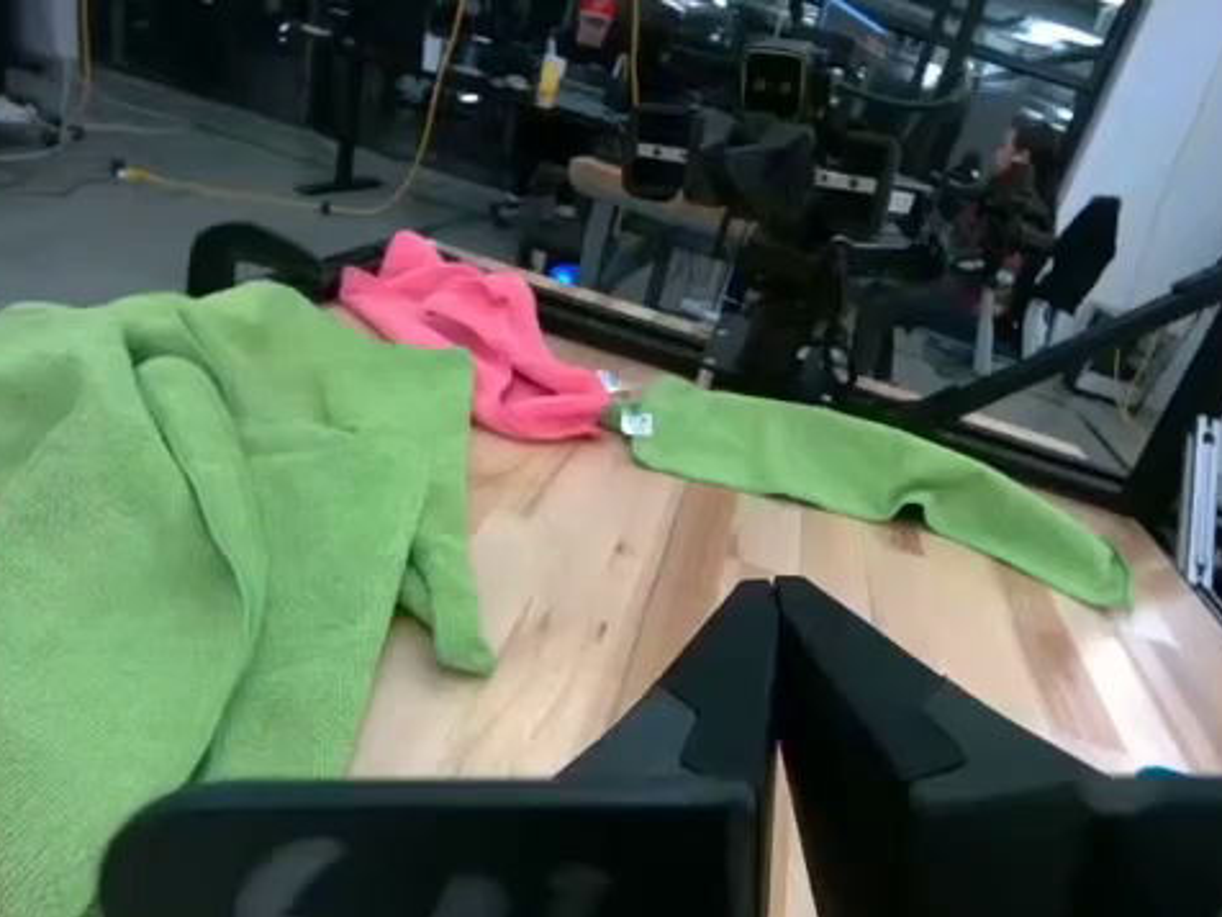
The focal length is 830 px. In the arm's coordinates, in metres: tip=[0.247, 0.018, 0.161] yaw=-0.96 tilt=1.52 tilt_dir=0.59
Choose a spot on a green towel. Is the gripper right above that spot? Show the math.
Green towel: pixel (211, 445)
Going straight down, the gripper lands: below the image
Offset right in the image ≈ -0.191 m
Offset up in the image ≈ 0.248 m
Image right, in the arm's axes = (cos(yaw), sin(yaw)) = (cos(-0.96), sin(-0.96)) = (0.574, -0.819)
Image up, in the arm's axes = (-sin(yaw), cos(yaw)) = (0.819, 0.574)
Move = offset right × image right + offset up × image up = -0.191 × (0.574, -0.819) + 0.248 × (0.819, 0.574) = (0.093, 0.299) m
Target = tip + move = (0.247, 0.018) + (0.093, 0.299) = (0.340, 0.317) m
Length of the move = √(0.093² + 0.299²) = 0.313 m
Lined up (within 0.02 m)? 0.313 ≥ 0.02, so no
